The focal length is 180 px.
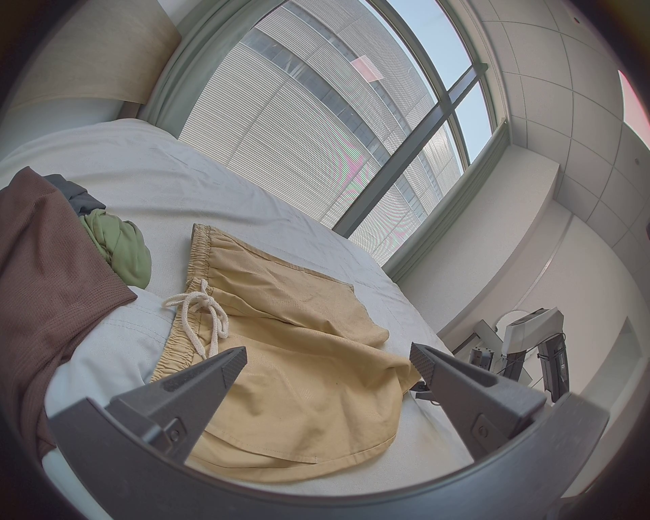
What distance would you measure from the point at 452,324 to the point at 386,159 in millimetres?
1927

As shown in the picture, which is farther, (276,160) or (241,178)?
(276,160)

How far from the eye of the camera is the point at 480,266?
147.8 centimetres

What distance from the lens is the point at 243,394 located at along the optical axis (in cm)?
13.8

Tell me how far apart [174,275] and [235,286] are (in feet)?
0.297

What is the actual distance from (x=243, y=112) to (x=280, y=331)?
116.7 cm

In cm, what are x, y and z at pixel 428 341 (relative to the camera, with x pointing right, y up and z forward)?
(49.9, -38.8, 71.7)

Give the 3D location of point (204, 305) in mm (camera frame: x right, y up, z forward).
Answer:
(-137, -51, 173)

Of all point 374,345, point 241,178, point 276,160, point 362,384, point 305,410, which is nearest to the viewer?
point 305,410

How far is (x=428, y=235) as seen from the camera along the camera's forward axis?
5.708ft

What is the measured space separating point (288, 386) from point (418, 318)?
1011 mm

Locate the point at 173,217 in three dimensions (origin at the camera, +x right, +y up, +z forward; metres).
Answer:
(-0.291, 0.084, 0.268)

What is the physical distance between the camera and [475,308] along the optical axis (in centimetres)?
187.9

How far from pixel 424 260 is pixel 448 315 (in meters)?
0.688

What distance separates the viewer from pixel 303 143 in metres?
1.023

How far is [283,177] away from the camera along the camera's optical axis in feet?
3.635

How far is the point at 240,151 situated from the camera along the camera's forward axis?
89.6 cm

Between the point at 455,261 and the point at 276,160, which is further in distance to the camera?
the point at 455,261

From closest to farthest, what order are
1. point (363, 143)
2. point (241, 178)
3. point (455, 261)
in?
1. point (241, 178)
2. point (363, 143)
3. point (455, 261)

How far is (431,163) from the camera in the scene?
55.32 inches

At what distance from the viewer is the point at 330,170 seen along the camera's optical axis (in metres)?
1.220

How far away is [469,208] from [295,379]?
2.489m
